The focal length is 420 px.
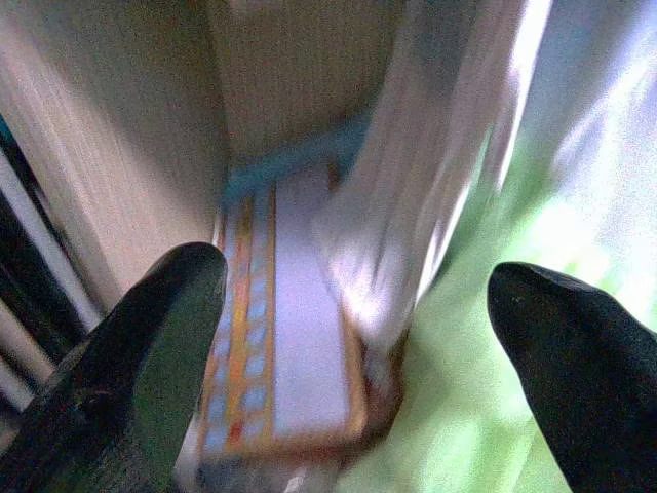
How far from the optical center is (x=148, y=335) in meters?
0.064

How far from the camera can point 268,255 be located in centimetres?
54.0

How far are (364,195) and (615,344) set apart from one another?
425 millimetres

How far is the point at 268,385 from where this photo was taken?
1.490ft

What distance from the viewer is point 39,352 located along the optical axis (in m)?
0.301

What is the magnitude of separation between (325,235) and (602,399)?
44.9 cm

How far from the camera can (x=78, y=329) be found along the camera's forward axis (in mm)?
297

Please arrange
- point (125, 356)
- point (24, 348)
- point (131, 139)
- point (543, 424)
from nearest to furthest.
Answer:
1. point (125, 356)
2. point (543, 424)
3. point (24, 348)
4. point (131, 139)

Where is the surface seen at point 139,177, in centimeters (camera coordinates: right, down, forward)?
(-19.8, -7.3, 43.1)

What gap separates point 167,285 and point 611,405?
0.075 m

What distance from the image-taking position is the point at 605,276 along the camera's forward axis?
0.901ft

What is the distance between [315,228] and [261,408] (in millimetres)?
218

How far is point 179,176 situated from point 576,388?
1.673 ft

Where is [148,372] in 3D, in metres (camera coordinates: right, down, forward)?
(-0.027, 0.018, 0.062)

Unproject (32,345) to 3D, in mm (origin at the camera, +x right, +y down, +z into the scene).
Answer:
(-211, 69, 295)

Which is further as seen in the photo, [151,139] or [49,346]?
[151,139]

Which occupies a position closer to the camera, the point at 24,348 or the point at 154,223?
the point at 24,348

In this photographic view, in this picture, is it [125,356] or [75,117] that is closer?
[125,356]

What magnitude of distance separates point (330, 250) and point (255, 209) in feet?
0.506

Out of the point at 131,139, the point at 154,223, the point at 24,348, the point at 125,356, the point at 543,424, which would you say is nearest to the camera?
the point at 125,356

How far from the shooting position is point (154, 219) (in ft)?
1.531

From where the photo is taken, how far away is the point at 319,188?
1.830ft

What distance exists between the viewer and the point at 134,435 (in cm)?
6.1
